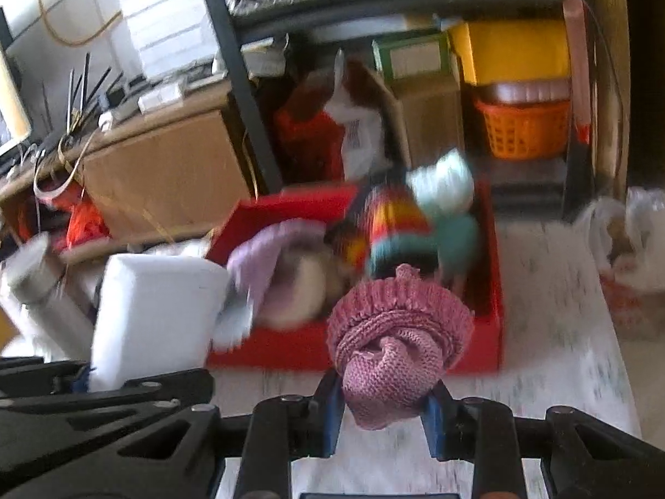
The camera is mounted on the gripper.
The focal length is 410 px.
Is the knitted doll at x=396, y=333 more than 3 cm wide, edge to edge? yes
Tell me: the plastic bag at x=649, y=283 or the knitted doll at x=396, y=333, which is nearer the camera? the knitted doll
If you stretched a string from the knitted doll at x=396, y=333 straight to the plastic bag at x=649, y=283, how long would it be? 44.3 cm
